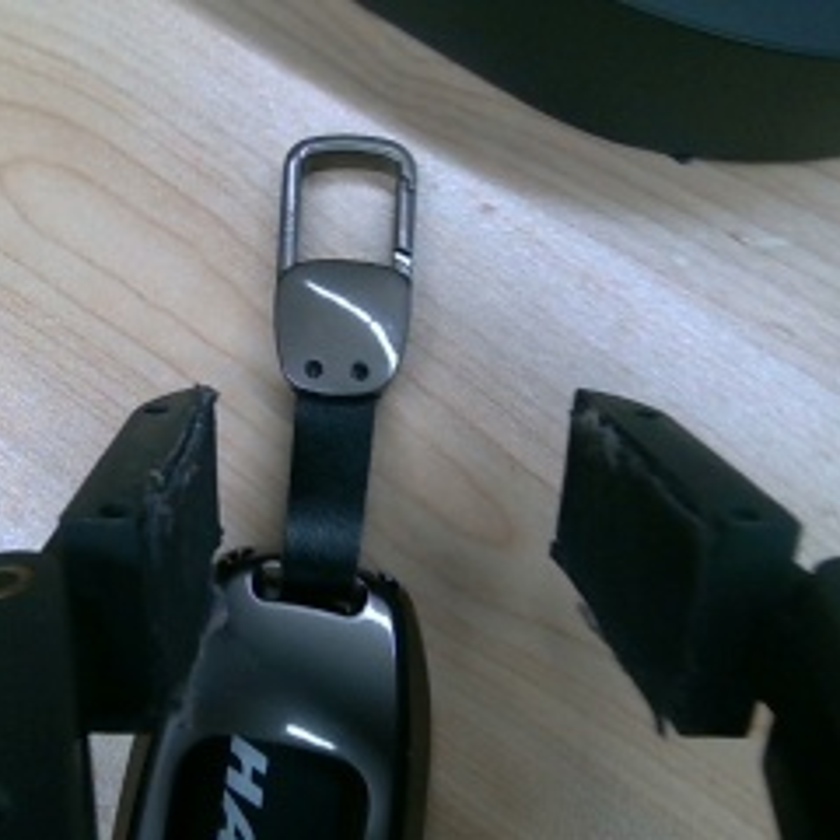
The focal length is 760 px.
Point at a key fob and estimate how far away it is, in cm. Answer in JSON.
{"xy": [285, 757], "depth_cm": 8.5}
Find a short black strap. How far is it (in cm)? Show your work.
Location: (330, 418)
Endpoints: (320, 601), (336, 396)
Size in the image = sqrt((336 - 320)**2 + (601 - 396)**2) = 206 px
Physical size ~ 2.5 cm
Depth = focal length * physical size / size in the image = 760 * 2.5 / 206 = 9.2 cm
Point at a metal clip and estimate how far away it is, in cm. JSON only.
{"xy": [341, 313], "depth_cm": 9.7}
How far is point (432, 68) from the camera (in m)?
0.126
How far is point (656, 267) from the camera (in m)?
0.122
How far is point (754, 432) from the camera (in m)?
0.119
